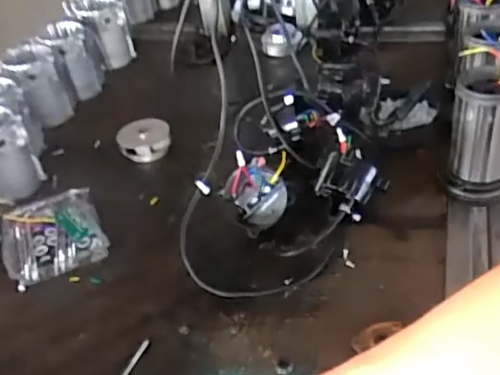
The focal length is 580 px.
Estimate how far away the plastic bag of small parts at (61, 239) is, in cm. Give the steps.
Edge pixels: (1, 256), (99, 218)
Real size ≈ 16.6 cm
Size in the image = √((99 − 1)² + (256 − 218)²) = 105 px
Distance = focal length × real size ÷ size in the image = 580 × 16.6 ÷ 105 = 91.7 cm
